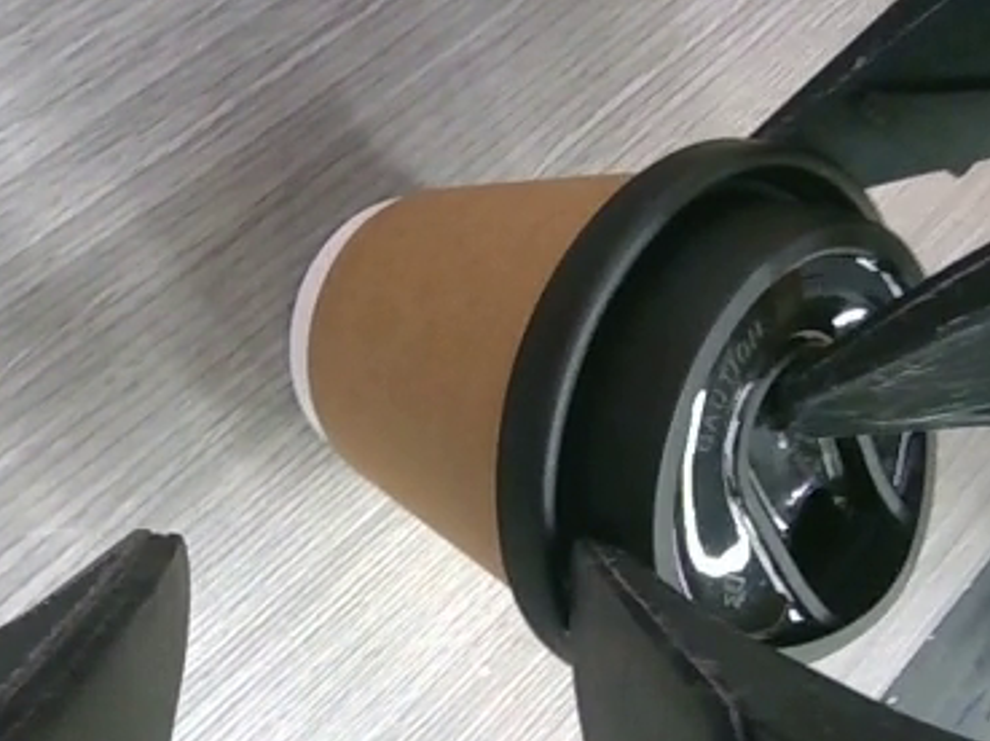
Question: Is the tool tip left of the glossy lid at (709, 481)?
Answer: Yes.

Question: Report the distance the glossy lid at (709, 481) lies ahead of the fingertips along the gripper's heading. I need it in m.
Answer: 0.006 m.

